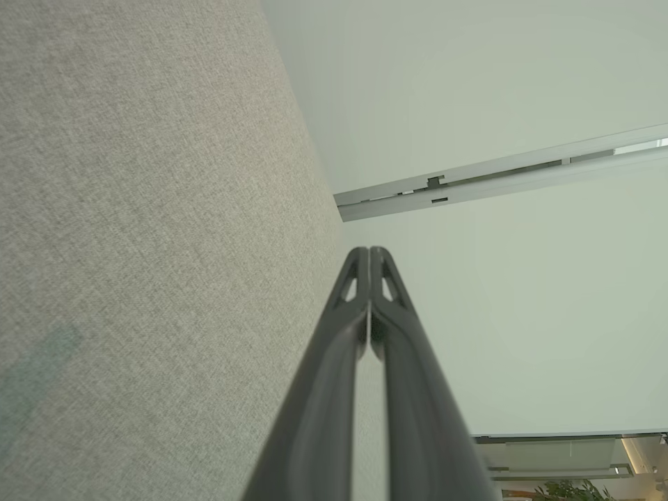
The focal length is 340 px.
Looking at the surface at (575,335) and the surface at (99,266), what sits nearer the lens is the surface at (99,266).
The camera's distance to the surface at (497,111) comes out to 0.592 m.
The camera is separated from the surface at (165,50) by 0.206 m.
